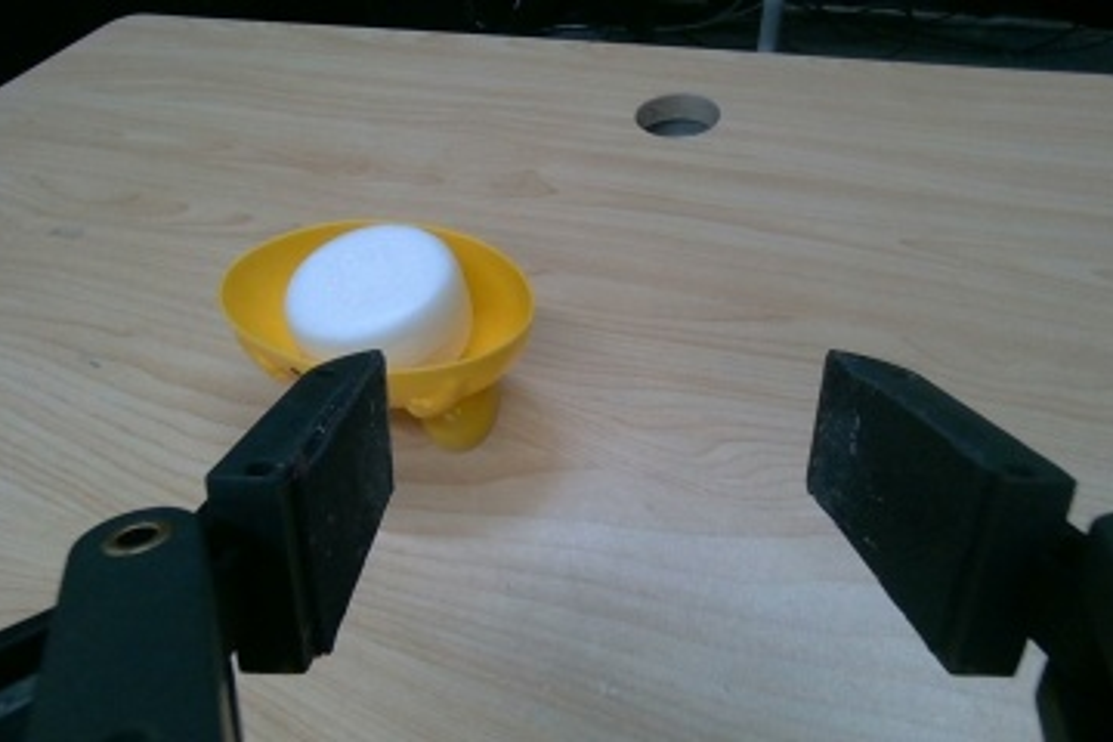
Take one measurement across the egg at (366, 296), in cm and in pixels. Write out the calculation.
True size ≈ 6.4 cm
Opposite edges: (285, 296), (468, 296)
Size in pixels = 468 - 285 = 183 px
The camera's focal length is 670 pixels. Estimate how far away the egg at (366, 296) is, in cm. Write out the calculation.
Depth = focal length × true size / size in pixels = 670 × 6.4 / 183 = 23.4 cm
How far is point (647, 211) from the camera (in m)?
0.345
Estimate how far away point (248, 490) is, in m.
0.066
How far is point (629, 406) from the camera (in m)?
0.266
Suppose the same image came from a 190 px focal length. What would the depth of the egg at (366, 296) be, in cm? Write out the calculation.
Depth = focal length × true size / size in pixels = 190 × 6.4 / 183 = 6.6 cm
